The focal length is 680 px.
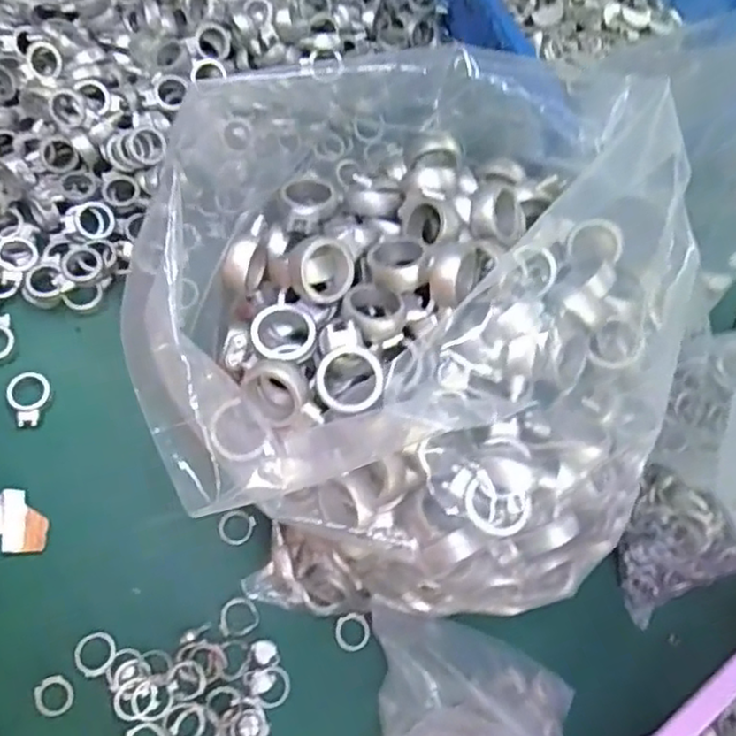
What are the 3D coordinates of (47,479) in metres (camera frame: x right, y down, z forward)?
(-0.199, 0.069, 0.422)

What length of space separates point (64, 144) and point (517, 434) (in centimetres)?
39.7

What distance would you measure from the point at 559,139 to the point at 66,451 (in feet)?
1.121

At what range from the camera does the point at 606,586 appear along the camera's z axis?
44.9cm

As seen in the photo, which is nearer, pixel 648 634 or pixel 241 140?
pixel 648 634

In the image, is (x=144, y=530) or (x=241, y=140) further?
(x=241, y=140)

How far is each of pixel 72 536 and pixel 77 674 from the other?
0.078 meters

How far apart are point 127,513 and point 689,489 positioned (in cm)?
33.5

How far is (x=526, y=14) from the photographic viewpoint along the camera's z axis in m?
0.518

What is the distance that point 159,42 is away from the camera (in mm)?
491

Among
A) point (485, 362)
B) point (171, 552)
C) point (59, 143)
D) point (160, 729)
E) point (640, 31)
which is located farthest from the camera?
point (640, 31)

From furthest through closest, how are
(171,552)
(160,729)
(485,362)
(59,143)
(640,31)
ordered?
(640,31), (59,143), (171,552), (160,729), (485,362)

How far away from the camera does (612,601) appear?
45.0 cm

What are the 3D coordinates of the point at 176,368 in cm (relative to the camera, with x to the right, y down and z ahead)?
(-6.5, 0.0, 23.1)

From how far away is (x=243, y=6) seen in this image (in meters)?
0.485

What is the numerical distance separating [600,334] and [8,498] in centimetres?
34.8

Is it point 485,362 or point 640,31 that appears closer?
point 485,362

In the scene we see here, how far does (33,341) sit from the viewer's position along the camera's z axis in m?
0.453

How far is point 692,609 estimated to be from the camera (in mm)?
435

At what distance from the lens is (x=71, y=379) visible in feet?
1.457

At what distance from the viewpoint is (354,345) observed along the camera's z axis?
0.258m

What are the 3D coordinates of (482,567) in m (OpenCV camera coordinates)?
(0.049, 0.085, 0.291)

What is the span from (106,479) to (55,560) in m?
0.054
